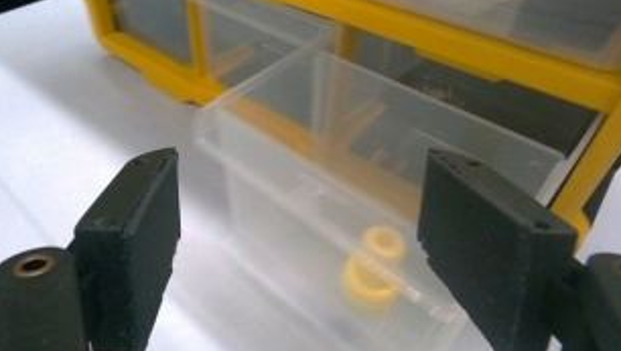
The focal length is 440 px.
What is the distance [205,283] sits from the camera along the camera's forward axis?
23.4cm

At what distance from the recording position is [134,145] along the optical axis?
310 millimetres

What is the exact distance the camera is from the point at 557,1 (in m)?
0.166

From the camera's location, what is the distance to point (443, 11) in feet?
0.627

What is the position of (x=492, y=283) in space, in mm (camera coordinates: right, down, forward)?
(32, 19, 83)

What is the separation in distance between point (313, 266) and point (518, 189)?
0.131 metres

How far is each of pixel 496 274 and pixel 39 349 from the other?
0.071 metres

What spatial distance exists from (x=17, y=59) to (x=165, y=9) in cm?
17.9

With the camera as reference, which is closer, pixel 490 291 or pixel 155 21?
pixel 490 291

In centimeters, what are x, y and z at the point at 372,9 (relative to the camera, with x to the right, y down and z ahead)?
(2.8, -7.7, 20.6)

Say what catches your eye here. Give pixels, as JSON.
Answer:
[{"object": "clear plastic drawer", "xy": [339, 222]}]

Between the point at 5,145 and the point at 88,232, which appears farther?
the point at 5,145

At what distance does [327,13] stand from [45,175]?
215 millimetres

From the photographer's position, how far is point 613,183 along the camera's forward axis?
0.308 meters

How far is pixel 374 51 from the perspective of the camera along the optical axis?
0.763ft

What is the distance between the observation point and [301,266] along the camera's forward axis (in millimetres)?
212

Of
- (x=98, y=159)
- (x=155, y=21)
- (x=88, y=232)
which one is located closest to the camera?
(x=88, y=232)

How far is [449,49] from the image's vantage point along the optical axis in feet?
0.633
